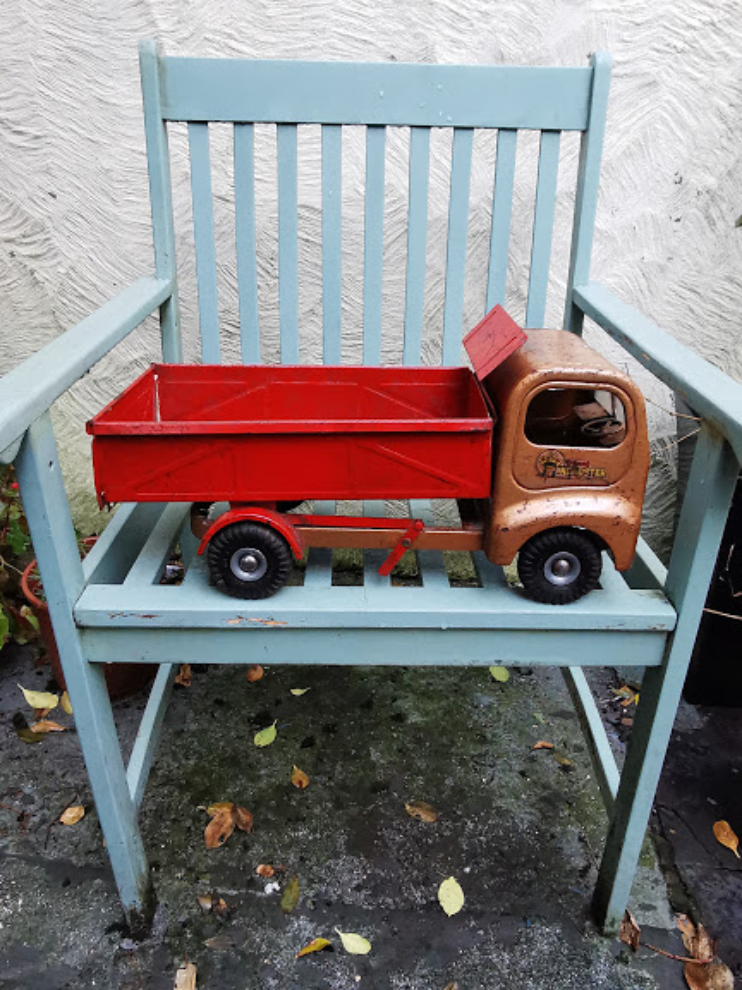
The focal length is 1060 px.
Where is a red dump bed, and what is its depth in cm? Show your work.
Position in the image: (294, 433)
Edge pixels: (95, 437), (490, 430)
Apparent size = √((490 − 95)² + (437 − 430)²) = 395 px
Physical size ≈ 36.7 cm
Distance from the camera = focal length × physical size / apparent size = 1060 × 36.7 / 395 = 98.5 cm
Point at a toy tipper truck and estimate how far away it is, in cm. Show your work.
Position in the image: (392, 440)
Edge pixels: (93, 456), (644, 461)
Apparent size = √((644 − 93)² + (461 − 456)²) = 551 px
Physical size ≈ 51.5 cm
Distance from the camera = focal length × physical size / apparent size = 1060 × 51.5 / 551 = 99.1 cm
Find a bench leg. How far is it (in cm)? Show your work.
Position in the image: (78, 666)
Edge pixels: (31, 428), (139, 928)
Apparent size = √((139 − 31)² + (928 − 428)²) = 512 px
Physical size ≈ 49.2 cm
Distance from the camera = focal length × physical size / apparent size = 1060 × 49.2 / 512 = 101.9 cm
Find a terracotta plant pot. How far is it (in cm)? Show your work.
Position in the image: (112, 671)
Edge pixels: (21, 588), (136, 693)
Apparent size = √((136 − 21)² + (693 − 588)²) = 156 px
Physical size ≈ 21.7 cm
Distance from the camera = focal length × physical size / apparent size = 1060 × 21.7 / 156 = 147.4 cm
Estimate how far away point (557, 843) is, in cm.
125.9
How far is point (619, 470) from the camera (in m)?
0.982
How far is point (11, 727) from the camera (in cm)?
144.2
